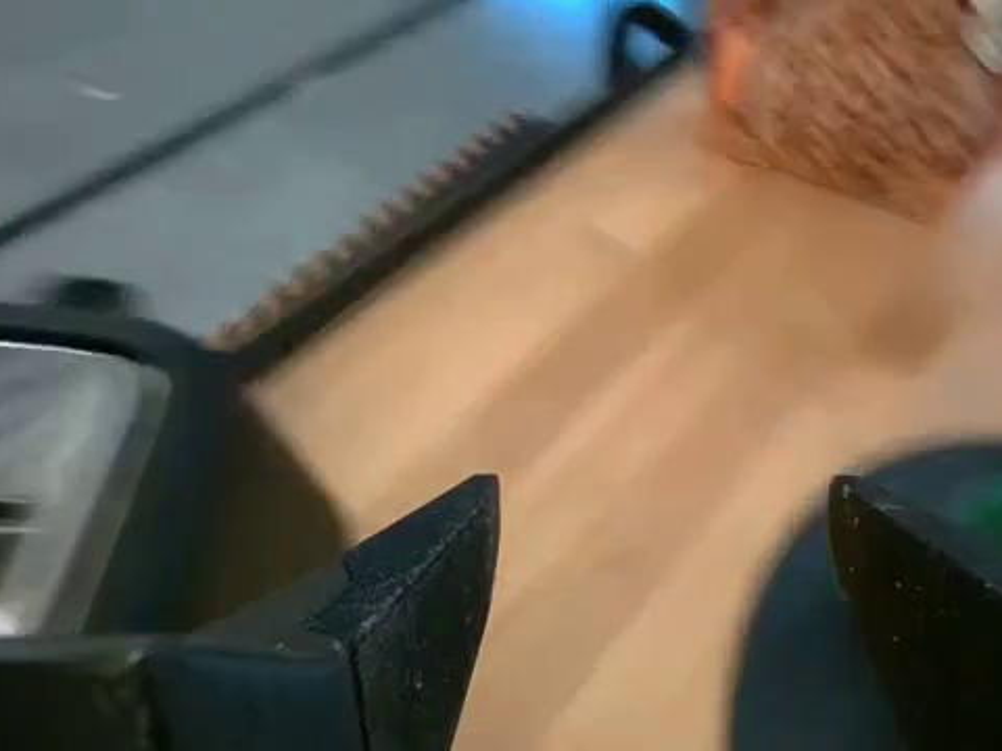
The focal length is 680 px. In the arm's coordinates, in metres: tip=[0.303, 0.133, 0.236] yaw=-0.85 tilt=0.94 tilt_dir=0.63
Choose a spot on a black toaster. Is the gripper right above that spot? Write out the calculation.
Black toaster: pixel (51, 480)
Where the gripper would land: (559, 713)
Offset right in the picture ≈ -0.138 m
Offset up in the picture ≈ 0.027 m
Picture right, in the arm's axes = (cos(yaw), sin(yaw)) = (cos(-0.85), sin(-0.85)) = (0.660, -0.751)
Picture up, in the arm's axes = (-sin(yaw), cos(yaw)) = (0.751, 0.660)
Move = offset right × picture right + offset up × picture up = -0.138 × (0.660, -0.751) + 0.027 × (0.751, 0.660) = (-0.071, 0.121) m
New position = tip + move = (0.303, 0.133) + (-0.071, 0.121) = (0.232, 0.254) m
Distance to move = √((-0.071)² + 0.121²) = 0.140 m
Lined up (within 0.02 m)? 0.140 ≥ 0.02, so no
